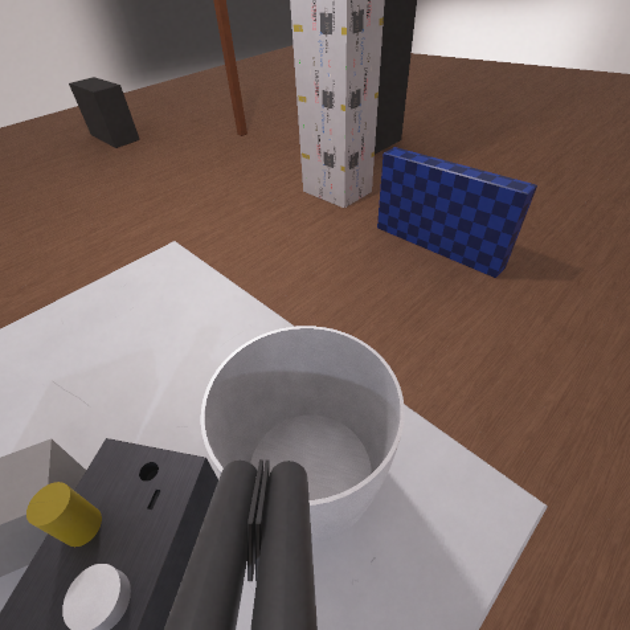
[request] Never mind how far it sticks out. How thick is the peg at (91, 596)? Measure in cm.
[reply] Around 3.0 centimetres.
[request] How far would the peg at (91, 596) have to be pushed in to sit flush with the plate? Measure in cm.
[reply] Around 1.5 centimetres.
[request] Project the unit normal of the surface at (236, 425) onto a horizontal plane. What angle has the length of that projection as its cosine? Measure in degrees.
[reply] Around 7 degrees.
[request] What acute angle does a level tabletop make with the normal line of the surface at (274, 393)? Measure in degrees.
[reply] Around 7 degrees.
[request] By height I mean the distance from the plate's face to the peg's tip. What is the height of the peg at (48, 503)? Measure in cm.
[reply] Around 4.2 centimetres.
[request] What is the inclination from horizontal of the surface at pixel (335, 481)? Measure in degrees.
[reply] Around 0 degrees.
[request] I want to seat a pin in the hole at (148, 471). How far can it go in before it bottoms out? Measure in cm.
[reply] Around 1.3 centimetres.
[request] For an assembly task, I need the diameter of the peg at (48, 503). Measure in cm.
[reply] Around 2.4 centimetres.
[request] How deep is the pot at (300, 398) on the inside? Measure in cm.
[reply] Around 10.7 centimetres.
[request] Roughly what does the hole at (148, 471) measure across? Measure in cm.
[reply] Around 1.4 centimetres.
